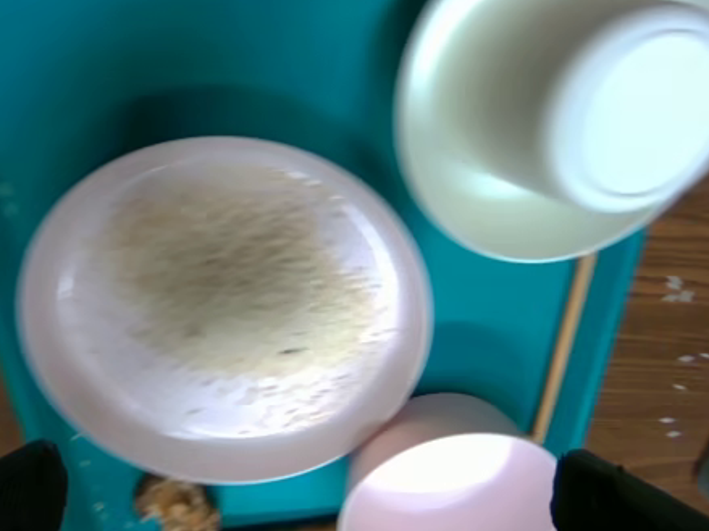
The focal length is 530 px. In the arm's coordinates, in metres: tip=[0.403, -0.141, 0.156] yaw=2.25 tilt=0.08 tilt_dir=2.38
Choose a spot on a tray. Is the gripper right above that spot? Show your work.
Tray: pixel (57, 78)
Spot straight below the gripper: (282, 215)
Offset right in the picture ≈ -0.088 m
Offset up in the picture ≈ 0.056 m
Picture right, in the arm's axes = (cos(yaw), sin(yaw)) = (cos(2.25), sin(2.25)) = (-0.628, 0.778)
Picture up, in the arm's axes = (-sin(yaw), cos(yaw)) = (-0.778, -0.628)
Move = offset right × picture right + offset up × picture up = -0.088 × (-0.628, 0.778) + 0.056 × (-0.778, -0.628) = (0.012, -0.104) m
Goal = tip + move = (0.403, -0.141) + (0.012, -0.104) = (0.415, -0.245) m
Distance to move = √(0.012² + (-0.104)²) = 0.105 m
Lined up (within 0.02 m)? 0.105 ≥ 0.02, so no
